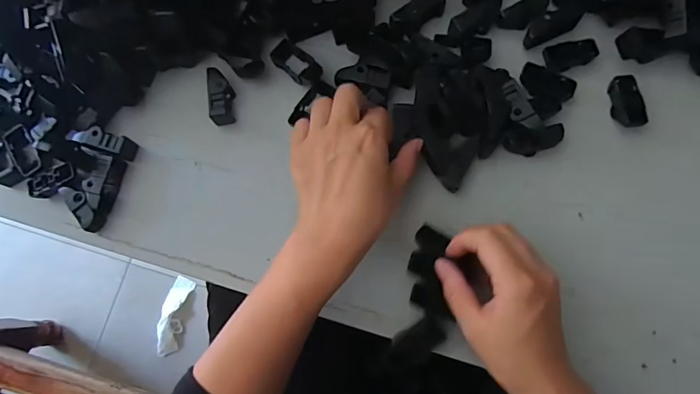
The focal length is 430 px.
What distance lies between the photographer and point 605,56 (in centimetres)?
38.5

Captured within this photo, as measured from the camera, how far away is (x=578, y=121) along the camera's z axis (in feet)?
1.224

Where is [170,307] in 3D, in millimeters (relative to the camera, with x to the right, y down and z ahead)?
(-385, 237, 913)

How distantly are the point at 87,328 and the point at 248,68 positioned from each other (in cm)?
84.5

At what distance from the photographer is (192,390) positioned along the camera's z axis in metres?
0.272

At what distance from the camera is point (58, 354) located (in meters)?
0.916

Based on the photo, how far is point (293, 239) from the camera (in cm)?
30.0

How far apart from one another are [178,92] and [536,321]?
357mm

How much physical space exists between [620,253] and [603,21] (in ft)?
0.678

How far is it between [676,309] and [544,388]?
0.152 m

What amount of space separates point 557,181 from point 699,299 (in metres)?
0.137

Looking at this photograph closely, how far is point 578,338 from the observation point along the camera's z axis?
0.334 m

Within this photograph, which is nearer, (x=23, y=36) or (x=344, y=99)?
(x=344, y=99)

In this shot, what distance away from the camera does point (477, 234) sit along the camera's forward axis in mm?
294

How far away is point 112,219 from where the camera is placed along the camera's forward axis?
0.382m

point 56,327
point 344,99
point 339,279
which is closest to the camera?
point 339,279

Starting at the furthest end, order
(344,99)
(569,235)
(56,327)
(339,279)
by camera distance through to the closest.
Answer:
(56,327), (569,235), (344,99), (339,279)

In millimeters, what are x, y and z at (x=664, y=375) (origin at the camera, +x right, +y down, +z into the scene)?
(238, 135, 326)

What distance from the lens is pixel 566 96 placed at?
0.371m

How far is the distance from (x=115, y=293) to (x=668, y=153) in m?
1.006

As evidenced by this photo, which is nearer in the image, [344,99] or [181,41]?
[344,99]

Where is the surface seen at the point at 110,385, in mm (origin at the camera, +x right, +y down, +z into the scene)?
(-348, 273, 611)

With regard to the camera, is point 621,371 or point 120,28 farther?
point 120,28
